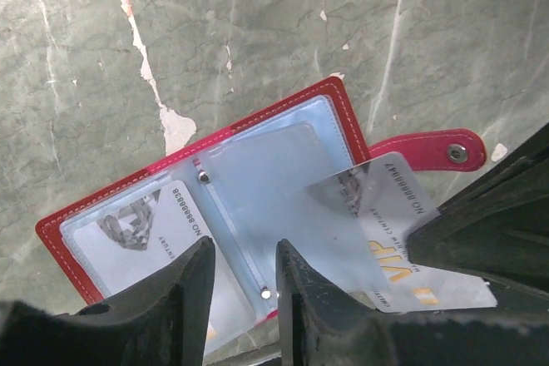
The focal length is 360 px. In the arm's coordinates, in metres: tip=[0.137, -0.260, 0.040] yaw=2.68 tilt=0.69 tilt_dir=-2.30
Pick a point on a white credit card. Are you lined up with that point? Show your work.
White credit card: pixel (388, 201)
Going straight down, the gripper lands at: (234, 223)
Error right in the image ~ 0.051 m
Error up in the image ~ 0.021 m
Image right, in the arm's axes = (cos(yaw), sin(yaw)) = (cos(2.68), sin(2.68)) = (-0.895, 0.445)
Image up, in the arm's axes = (-sin(yaw), cos(yaw)) = (-0.445, -0.895)
Move = error right * image right + error up * image up = 0.051 * (-0.895, 0.445) + 0.021 * (-0.445, -0.895) = (-0.055, 0.004) m
Goal = tip + move = (0.137, -0.260) + (-0.055, 0.004) = (0.082, -0.256) m
Length of the move = sqrt((-0.055)**2 + 0.004**2) = 0.055 m
Lined up (within 0.02 m)? 0.055 >= 0.02, so no
